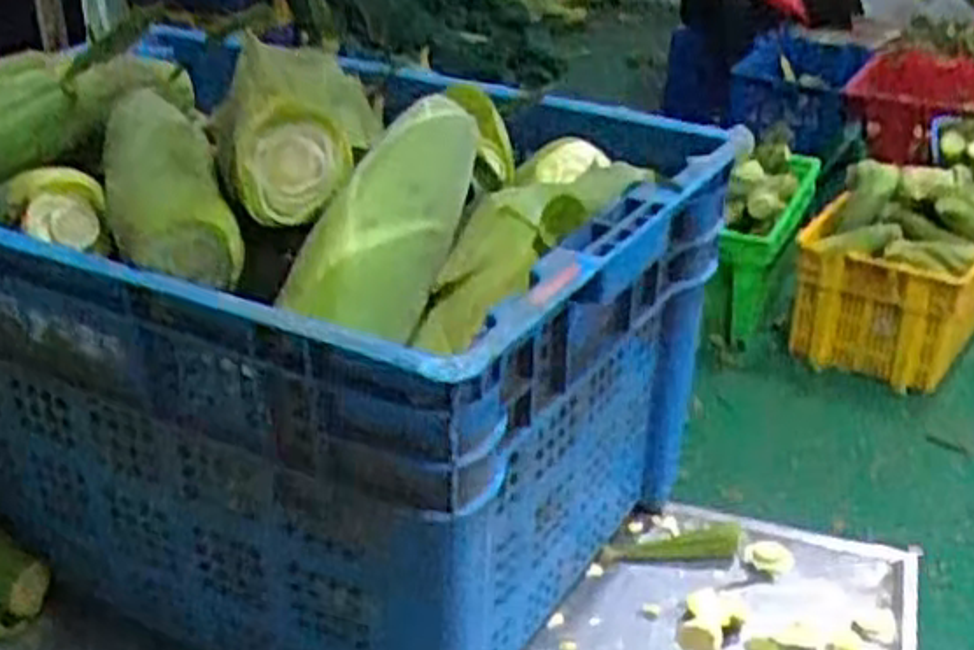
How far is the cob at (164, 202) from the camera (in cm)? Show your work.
Endpoints: (144, 88), (216, 288)
Actual span ≈ 12.7 cm
Span in pixels = √((216 − 144)² + (288 − 88)²) = 213 px
Focal length ≈ 1150 px
Depth = focal length × actual span ÷ span in pixels = 1150 × 12.7 ÷ 213 = 68.6 cm
